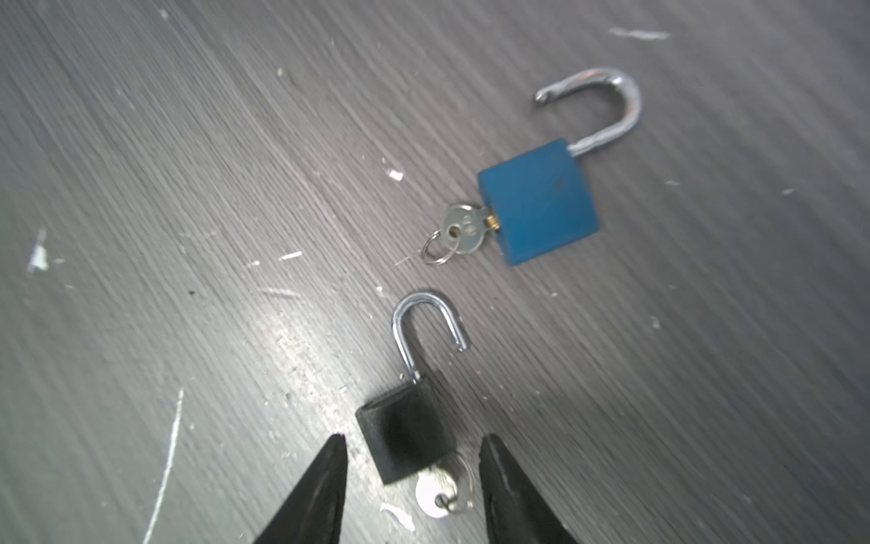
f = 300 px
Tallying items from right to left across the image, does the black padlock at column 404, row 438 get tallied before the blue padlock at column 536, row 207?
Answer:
no
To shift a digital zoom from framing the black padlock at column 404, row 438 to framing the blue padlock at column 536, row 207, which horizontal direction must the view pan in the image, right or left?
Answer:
right
